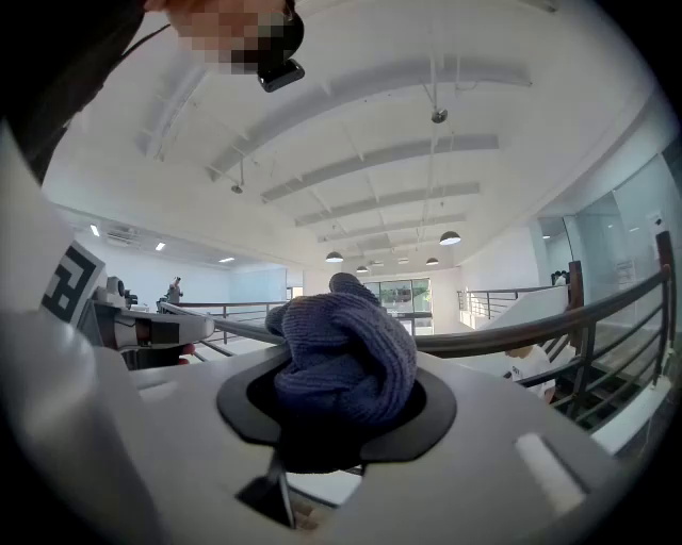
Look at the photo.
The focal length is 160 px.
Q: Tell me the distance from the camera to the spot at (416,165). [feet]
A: 8
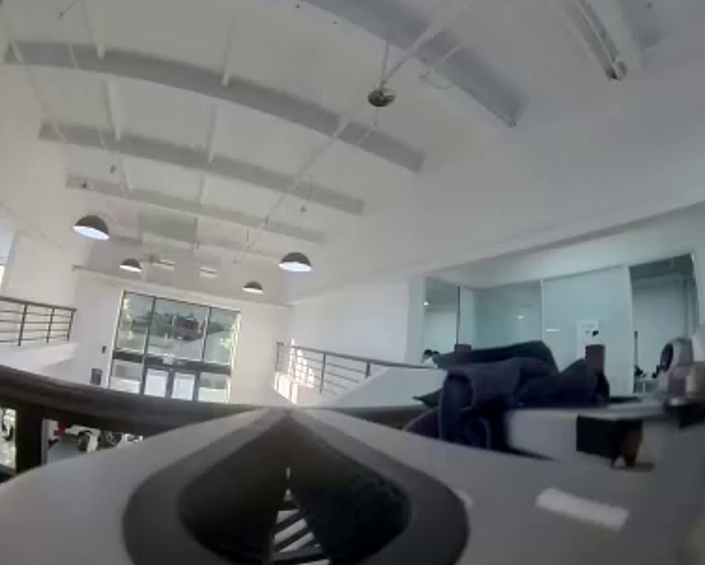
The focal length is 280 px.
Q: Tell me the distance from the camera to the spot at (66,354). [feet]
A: 12
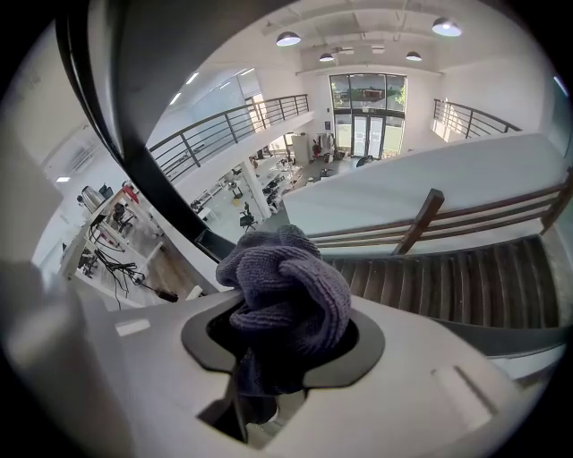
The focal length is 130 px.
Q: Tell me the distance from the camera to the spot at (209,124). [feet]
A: 8
